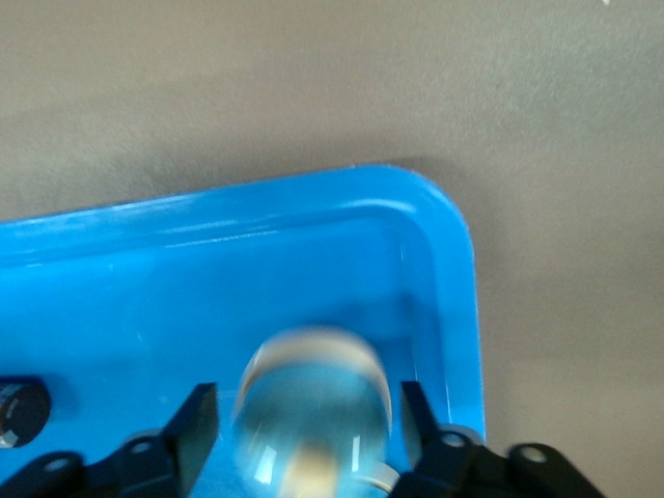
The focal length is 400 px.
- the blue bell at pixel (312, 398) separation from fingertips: 21 mm.
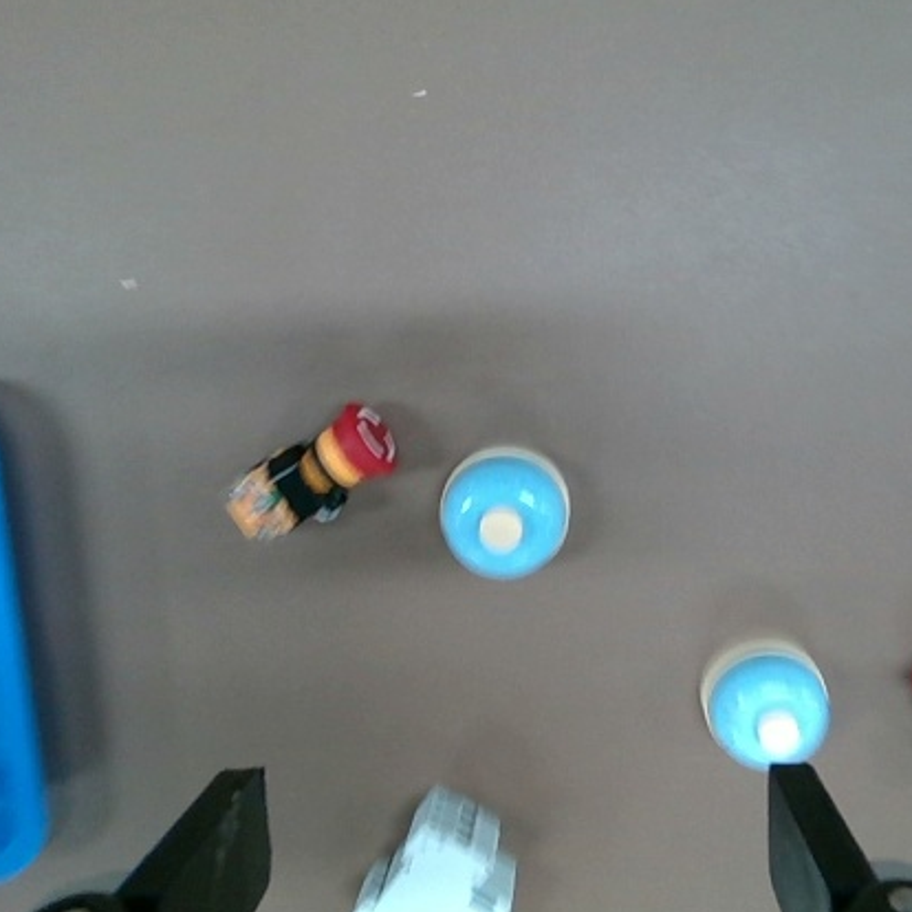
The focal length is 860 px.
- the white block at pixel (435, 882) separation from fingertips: 318 mm.
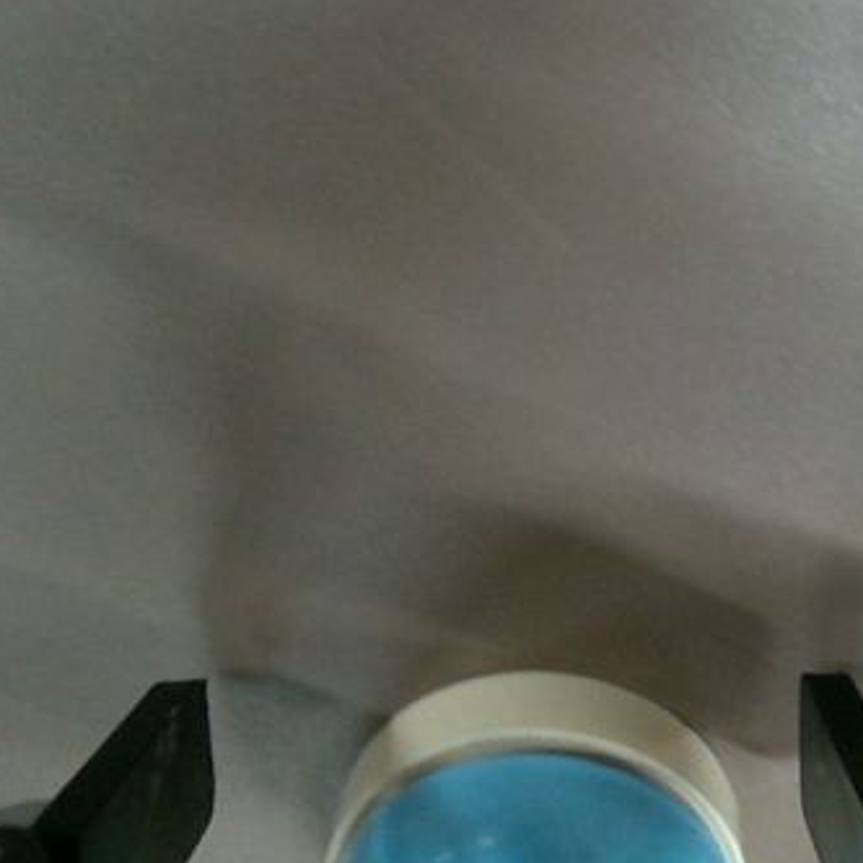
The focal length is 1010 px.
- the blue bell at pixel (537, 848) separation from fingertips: 37 mm.
